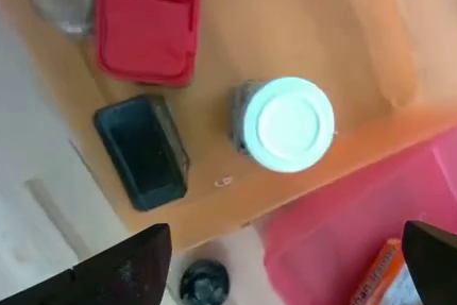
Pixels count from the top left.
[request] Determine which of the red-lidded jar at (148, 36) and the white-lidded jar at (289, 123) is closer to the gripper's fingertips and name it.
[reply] The white-lidded jar.
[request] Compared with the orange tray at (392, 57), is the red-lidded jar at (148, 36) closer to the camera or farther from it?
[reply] Closer.
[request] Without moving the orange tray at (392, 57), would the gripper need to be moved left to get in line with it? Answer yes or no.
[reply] No.
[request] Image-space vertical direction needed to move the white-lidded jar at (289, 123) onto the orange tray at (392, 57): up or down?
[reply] Up.
